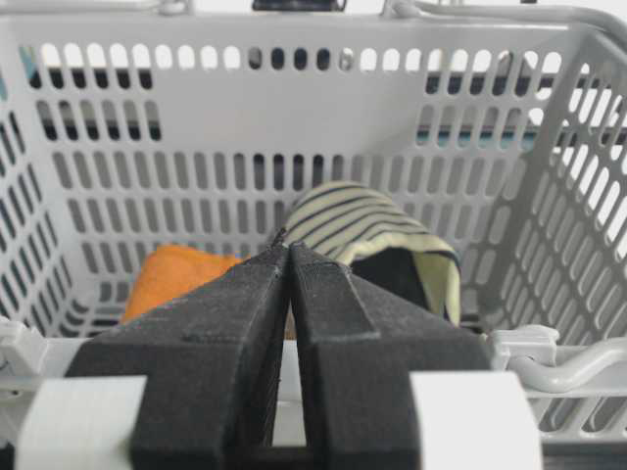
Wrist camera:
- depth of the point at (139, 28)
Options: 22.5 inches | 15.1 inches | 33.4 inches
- 15.1 inches
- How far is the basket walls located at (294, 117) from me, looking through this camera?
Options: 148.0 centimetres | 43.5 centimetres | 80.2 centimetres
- 43.5 centimetres
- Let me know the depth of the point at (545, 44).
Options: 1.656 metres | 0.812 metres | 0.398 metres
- 0.398 metres
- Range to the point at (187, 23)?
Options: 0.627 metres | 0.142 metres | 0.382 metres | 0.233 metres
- 0.382 metres
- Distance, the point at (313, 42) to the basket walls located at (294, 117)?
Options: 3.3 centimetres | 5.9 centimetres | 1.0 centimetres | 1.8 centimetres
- 5.9 centimetres
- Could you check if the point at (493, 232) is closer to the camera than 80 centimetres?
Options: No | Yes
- Yes
